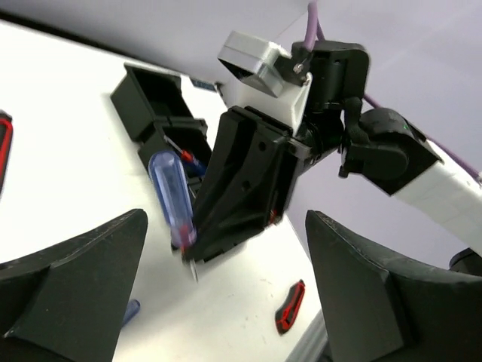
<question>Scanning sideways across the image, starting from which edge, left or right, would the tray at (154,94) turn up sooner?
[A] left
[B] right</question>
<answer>A</answer>
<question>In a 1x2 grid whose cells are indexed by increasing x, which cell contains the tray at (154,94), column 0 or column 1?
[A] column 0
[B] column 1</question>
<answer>A</answer>
